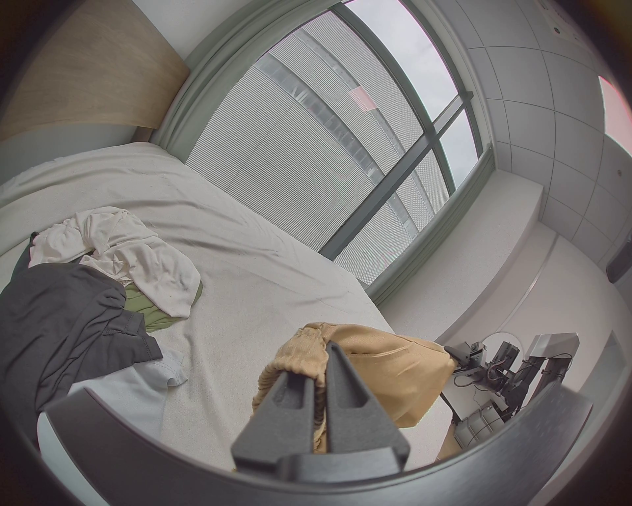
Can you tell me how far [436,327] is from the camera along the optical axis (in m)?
1.534

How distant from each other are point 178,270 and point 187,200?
40.5cm

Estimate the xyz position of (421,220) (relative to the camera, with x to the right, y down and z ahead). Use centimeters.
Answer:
(118.6, -36.7, 170.8)

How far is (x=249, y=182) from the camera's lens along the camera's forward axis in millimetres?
1070

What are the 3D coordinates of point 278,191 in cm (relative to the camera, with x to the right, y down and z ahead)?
(-26.8, -44.2, 117.4)

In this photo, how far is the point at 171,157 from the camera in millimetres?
696

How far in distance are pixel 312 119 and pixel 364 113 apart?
1.384 feet

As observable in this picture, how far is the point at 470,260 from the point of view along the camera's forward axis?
59.92 inches

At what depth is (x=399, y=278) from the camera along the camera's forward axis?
6.067 ft

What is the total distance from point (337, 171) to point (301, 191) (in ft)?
1.097

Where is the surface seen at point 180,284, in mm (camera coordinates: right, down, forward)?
(-275, 63, 288)

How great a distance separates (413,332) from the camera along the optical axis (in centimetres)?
166.0

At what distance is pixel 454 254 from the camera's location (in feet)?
5.486

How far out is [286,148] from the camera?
1.039m

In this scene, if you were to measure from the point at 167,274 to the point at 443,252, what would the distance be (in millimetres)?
2374

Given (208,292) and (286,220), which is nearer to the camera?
(208,292)

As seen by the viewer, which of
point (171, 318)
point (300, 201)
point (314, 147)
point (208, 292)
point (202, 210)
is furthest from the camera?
point (300, 201)

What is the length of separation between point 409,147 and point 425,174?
0.320 metres

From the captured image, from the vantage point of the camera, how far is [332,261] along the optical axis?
154.3 centimetres

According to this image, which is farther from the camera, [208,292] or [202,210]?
[202,210]

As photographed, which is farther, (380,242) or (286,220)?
(380,242)

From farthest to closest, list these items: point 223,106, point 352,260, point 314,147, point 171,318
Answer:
1. point 352,260
2. point 314,147
3. point 223,106
4. point 171,318

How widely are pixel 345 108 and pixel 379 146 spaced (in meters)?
0.431
